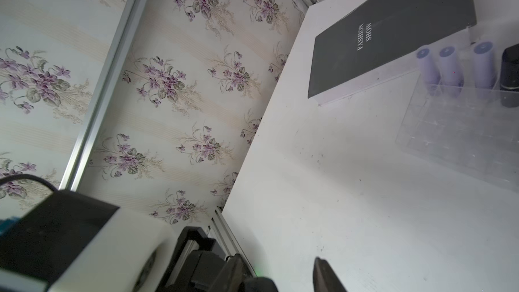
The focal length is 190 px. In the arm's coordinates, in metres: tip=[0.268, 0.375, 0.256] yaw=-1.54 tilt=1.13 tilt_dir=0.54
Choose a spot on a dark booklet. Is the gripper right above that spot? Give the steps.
Dark booklet: at (384, 39)
Where the gripper would land: (414, 264)
Offset right in the picture ≈ 0.051 m (as if seen from straight overhead; perspective puts the point's pixel left of the landing spot)
Offset up in the picture ≈ 0.326 m
Picture right, in the arm's axes = (cos(yaw), sin(yaw)) = (cos(-1.54), sin(-1.54)) = (0.031, -1.000)
Picture up, in the arm's axes = (-sin(yaw), cos(yaw)) = (1.000, 0.031)
Move = offset right × picture right + offset up × picture up = 0.051 × (0.031, -1.000) + 0.326 × (1.000, 0.031) = (0.328, -0.041) m
New position = tip + move = (0.268, 0.375) + (0.328, -0.041) = (0.596, 0.334) m
Distance to move = √(0.328² + (-0.041)²) = 0.331 m
Lined up (within 0.02 m)? 0.331 ≥ 0.02, so no
